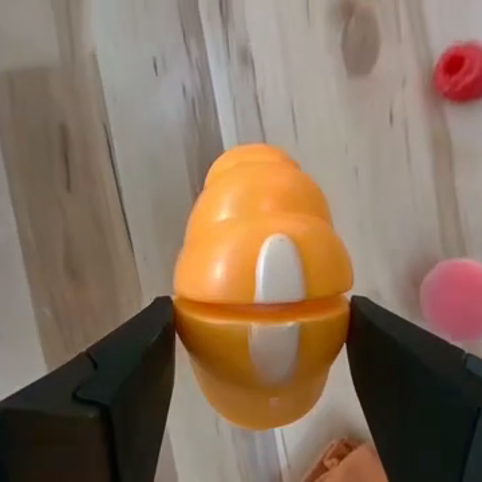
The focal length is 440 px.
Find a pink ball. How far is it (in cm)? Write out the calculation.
Position in the image: (465, 300)
Edges: (465, 259), (465, 340)
Size in the image = 340 - 259 = 81 px
Real size ≈ 3.3 cm
Depth = focal length * real size / size in the image = 440 * 3.3 / 81 = 17.9 cm
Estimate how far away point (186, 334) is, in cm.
9.7
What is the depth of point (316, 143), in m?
0.184
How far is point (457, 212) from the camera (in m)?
0.190
